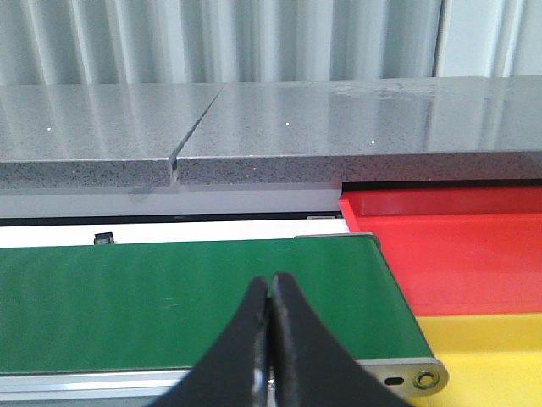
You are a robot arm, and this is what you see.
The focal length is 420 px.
Query: If you stood in front of the camera facing into its lens, which hand would be on the side of the red tray at column 461, row 248: right or left?
Result: left
Query: Which way should the red tray at column 461, row 248 slide to get farther from the centre of the photo, right or left?
Result: right
